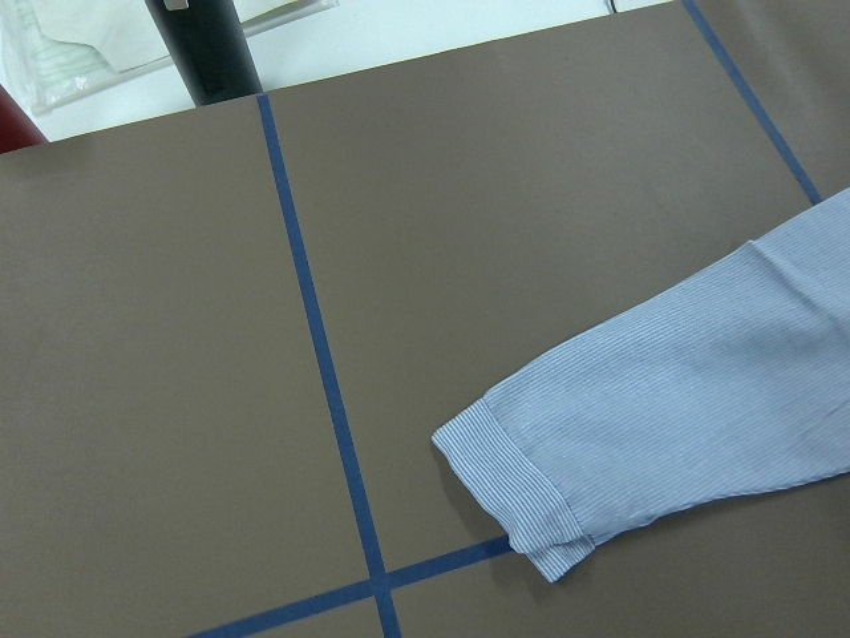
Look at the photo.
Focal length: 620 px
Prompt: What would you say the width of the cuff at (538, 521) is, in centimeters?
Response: From the image, the width of the cuff at (538, 521) is estimated at 4.0 centimeters.

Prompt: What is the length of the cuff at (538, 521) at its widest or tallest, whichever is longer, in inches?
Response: In the real world, the longest dimension of the cuff at (538, 521) is about 4.5 inches.

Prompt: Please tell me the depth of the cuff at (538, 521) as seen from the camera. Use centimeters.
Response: From the lens, the cuff at (538, 521) is about 37.4 centimeters away.

